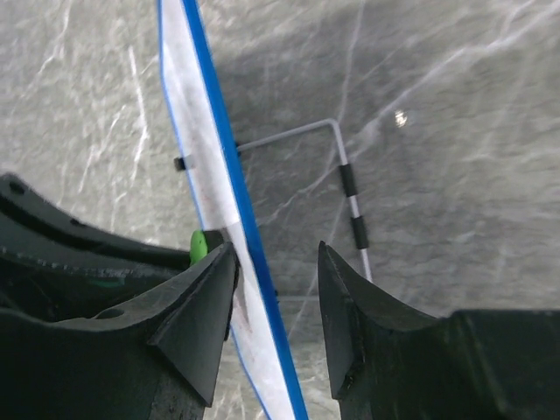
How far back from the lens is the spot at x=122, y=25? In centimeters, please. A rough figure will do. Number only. 38
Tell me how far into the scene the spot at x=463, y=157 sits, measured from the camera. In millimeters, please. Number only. 237
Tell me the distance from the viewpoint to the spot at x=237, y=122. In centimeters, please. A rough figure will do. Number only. 33
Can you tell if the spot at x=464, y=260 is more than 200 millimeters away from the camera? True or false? true
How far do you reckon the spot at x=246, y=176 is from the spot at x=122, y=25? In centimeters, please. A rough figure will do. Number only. 23
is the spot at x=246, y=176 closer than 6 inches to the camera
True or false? false
